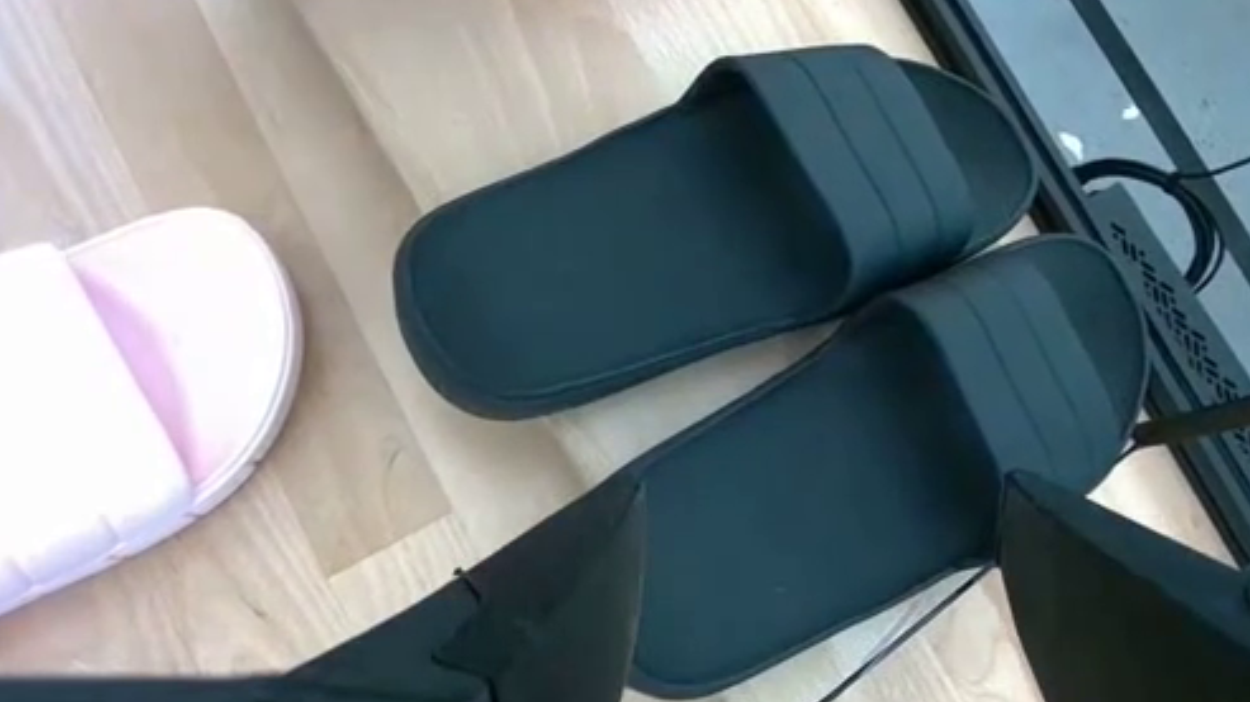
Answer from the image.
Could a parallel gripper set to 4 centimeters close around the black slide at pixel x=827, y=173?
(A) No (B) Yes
A
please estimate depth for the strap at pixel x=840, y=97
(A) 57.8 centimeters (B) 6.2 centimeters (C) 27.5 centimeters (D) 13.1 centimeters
C
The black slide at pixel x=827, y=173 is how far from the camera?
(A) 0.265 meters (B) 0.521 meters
A
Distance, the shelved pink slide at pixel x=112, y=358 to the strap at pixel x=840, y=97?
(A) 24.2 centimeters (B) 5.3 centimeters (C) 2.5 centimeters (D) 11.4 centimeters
A
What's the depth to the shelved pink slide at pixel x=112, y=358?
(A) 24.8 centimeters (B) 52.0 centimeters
A
